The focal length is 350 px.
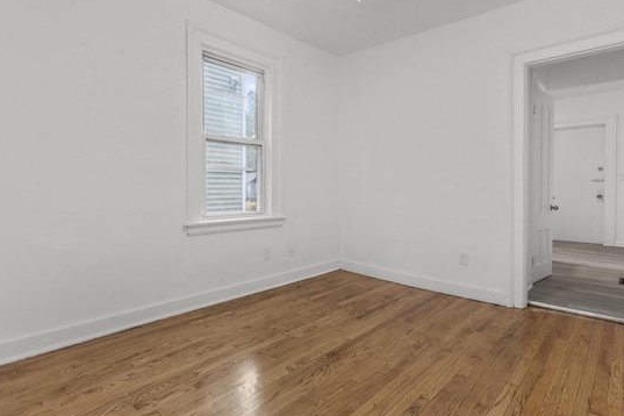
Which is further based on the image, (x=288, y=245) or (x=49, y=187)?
(x=288, y=245)

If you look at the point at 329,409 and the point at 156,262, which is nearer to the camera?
the point at 329,409

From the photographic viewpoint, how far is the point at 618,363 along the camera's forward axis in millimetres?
2130

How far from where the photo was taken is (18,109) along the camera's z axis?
2207mm

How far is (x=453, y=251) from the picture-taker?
3.50m

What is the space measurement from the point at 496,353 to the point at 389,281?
5.61ft

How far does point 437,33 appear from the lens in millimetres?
3492

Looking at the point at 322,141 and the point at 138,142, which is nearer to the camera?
the point at 138,142

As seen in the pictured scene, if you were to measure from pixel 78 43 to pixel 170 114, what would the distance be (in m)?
0.74

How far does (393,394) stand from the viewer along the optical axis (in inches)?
73.4

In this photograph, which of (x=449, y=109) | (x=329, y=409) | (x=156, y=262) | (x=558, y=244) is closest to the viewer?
(x=329, y=409)

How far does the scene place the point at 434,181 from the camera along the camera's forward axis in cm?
361

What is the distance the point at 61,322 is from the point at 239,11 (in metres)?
2.91

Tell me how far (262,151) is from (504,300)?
8.89 feet

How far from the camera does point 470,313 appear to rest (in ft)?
9.83

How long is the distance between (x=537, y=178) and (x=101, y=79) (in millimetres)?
4141

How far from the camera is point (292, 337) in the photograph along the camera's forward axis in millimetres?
2541

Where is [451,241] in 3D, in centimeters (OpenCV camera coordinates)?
(139, 33, 351)

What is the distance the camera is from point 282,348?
239cm

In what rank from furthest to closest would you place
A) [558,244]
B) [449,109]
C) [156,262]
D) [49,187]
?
[558,244]
[449,109]
[156,262]
[49,187]

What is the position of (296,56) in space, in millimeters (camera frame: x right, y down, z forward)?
(-165, -1697, 3899)

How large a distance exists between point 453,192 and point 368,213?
41.1 inches

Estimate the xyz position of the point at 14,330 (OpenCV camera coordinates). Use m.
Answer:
(-1.83, 0.75, 2.26)
